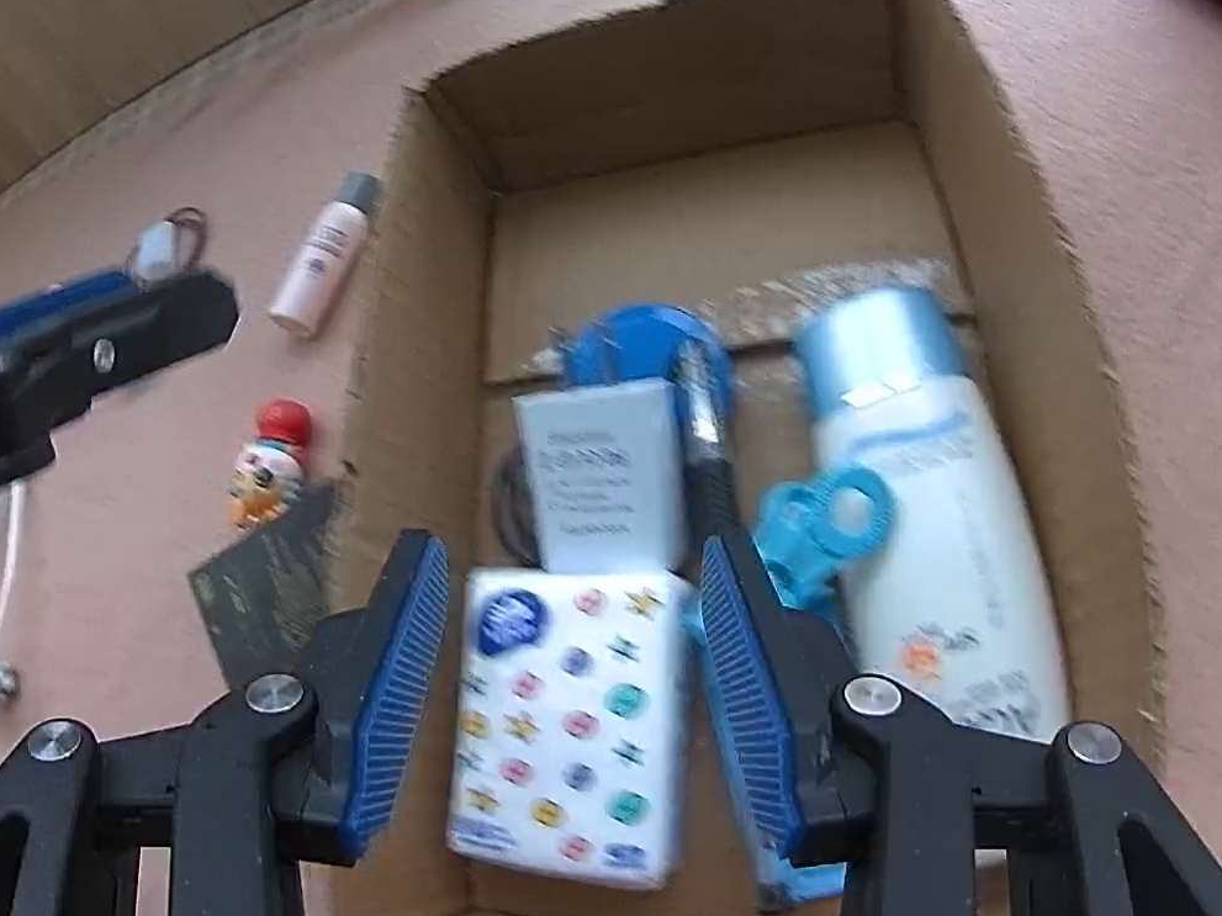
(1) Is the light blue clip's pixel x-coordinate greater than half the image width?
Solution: yes
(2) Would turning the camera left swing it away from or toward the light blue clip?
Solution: away from
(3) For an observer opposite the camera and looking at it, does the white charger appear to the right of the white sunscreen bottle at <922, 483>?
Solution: yes
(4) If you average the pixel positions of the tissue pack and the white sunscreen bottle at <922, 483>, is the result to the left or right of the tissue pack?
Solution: right
